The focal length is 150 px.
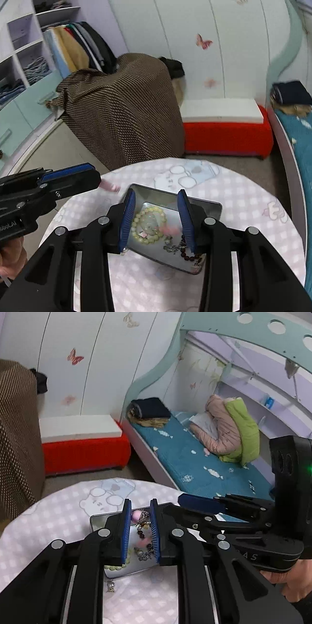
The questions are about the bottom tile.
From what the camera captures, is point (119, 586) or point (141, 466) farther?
point (141, 466)

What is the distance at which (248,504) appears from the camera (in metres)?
0.16

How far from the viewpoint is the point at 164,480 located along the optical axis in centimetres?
94.5

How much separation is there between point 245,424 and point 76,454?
139.8cm

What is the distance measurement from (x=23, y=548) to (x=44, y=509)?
0.09 meters

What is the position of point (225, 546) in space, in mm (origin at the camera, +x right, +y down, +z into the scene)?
(37, 40, 66)

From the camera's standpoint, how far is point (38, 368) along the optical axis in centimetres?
64.7

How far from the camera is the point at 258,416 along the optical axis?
1.29 meters

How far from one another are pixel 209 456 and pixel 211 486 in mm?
382

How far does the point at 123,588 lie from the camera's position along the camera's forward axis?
181mm

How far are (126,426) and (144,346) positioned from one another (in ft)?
2.37

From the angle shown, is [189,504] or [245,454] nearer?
[189,504]

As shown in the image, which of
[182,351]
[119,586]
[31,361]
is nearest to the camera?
[119,586]

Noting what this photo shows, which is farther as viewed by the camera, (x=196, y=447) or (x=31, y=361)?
(x=196, y=447)

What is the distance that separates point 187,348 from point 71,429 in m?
1.29

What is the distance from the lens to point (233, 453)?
1.21 metres

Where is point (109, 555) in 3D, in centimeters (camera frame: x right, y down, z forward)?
(-2.2, 4.4, 6.4)

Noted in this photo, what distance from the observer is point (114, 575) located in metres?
0.19

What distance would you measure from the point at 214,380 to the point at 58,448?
71.06 inches

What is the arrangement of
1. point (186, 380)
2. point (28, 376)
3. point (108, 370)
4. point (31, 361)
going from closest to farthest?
point (28, 376) < point (31, 361) < point (108, 370) < point (186, 380)

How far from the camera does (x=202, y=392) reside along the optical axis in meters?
1.61

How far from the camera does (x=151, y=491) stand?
35.4 centimetres

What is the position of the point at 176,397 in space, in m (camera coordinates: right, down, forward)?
(0.232, -0.744, 1.500)
